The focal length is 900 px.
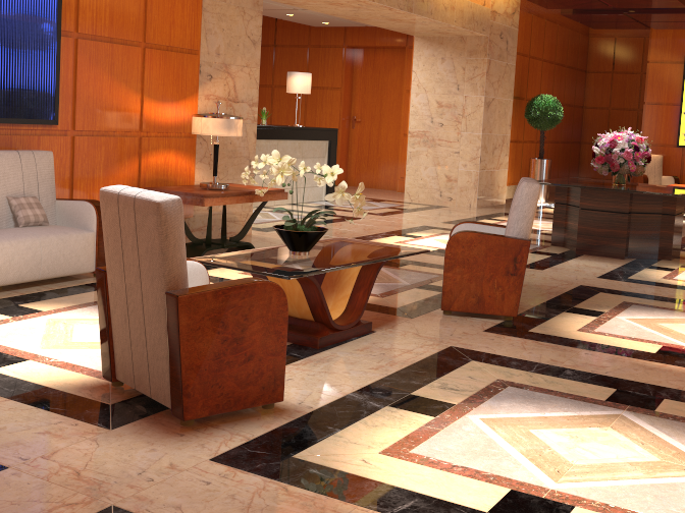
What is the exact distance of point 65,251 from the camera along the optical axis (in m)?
6.50

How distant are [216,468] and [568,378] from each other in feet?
7.40

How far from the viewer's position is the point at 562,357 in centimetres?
532

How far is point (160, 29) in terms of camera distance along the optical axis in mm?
8099

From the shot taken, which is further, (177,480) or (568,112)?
(568,112)

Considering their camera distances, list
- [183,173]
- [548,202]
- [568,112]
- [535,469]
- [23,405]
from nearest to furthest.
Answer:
[535,469] → [23,405] → [183,173] → [548,202] → [568,112]

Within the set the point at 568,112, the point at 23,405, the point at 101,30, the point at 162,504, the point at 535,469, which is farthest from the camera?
the point at 568,112

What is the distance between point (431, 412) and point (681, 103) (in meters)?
14.7

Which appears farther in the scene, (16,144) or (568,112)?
(568,112)

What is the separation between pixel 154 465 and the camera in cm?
339

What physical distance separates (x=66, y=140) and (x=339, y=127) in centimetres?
1016

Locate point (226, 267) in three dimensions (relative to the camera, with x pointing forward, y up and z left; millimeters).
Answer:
(4858, -56, 621)

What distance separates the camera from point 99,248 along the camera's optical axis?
679 cm

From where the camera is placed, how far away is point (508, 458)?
12.1 ft

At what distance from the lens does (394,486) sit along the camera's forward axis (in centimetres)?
334

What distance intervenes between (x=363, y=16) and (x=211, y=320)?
369 inches

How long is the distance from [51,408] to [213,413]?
0.72m

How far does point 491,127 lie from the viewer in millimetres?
14650

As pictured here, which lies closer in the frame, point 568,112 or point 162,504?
point 162,504

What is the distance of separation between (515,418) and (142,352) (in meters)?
1.70

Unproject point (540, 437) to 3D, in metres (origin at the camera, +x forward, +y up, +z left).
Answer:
(3.95, -0.77, -0.85)

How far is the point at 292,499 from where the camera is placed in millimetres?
3170

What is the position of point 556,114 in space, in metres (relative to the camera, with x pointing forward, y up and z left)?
(15.94, 2.53, -3.79)
